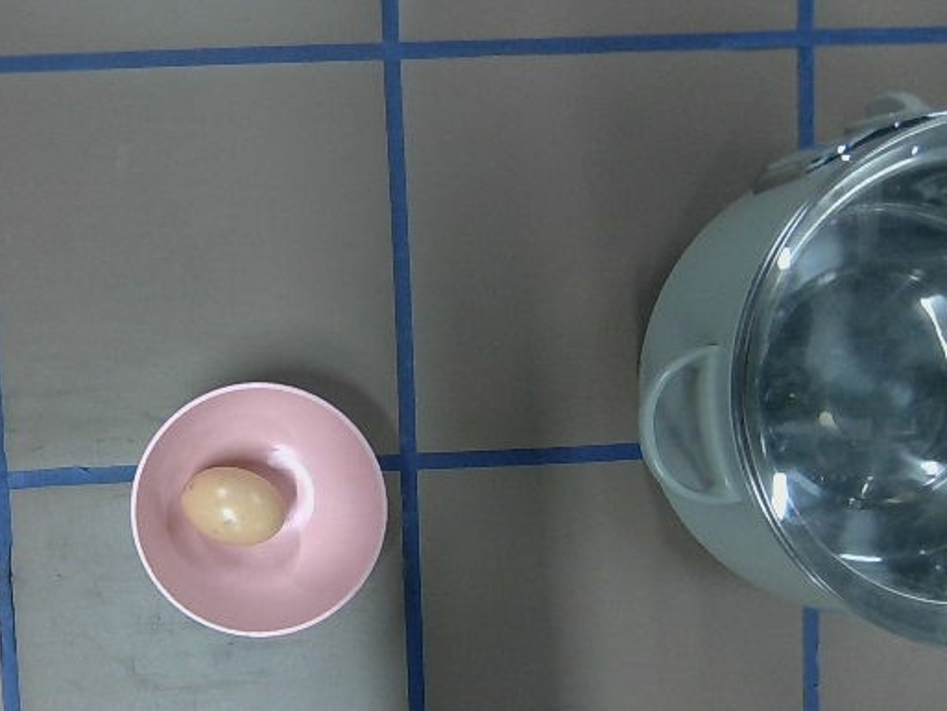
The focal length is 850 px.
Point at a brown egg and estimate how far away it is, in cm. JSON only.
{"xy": [235, 506], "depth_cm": 47.1}
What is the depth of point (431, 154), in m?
0.50
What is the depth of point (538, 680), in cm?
51.4
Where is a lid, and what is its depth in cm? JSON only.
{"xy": [842, 344], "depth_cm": 45.9}
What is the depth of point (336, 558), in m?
0.48
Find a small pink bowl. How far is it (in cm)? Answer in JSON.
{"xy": [264, 590], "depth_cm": 48.9}
